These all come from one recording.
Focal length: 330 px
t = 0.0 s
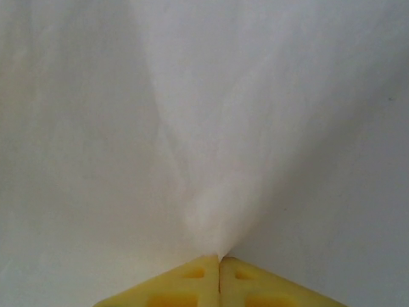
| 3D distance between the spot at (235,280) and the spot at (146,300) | 2 centimeters |
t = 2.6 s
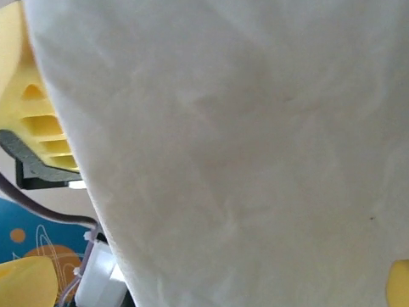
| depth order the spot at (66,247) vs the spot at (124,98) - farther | the spot at (66,247) |
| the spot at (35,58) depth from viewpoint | 8 centimeters |
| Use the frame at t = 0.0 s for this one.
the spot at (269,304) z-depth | 7 centimeters |
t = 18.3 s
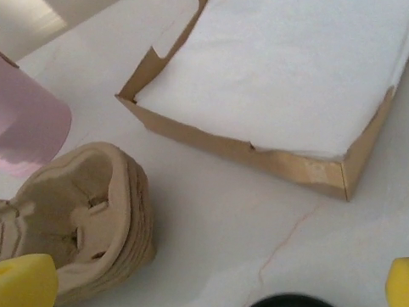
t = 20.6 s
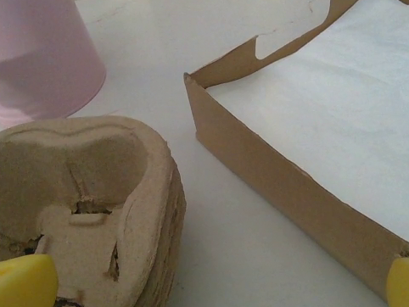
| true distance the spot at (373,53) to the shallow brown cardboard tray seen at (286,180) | 13 centimeters |
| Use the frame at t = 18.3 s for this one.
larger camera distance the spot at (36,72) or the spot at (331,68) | the spot at (36,72) |
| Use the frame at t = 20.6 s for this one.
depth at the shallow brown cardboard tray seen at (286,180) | 15 centimeters |
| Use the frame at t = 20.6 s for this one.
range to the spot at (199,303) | 16 centimeters |
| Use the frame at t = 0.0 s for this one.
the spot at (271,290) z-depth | 7 centimeters |
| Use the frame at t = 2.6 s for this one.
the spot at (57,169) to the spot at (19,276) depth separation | 4 centimeters |
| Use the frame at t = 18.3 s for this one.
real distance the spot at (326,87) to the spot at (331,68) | 2 centimeters |
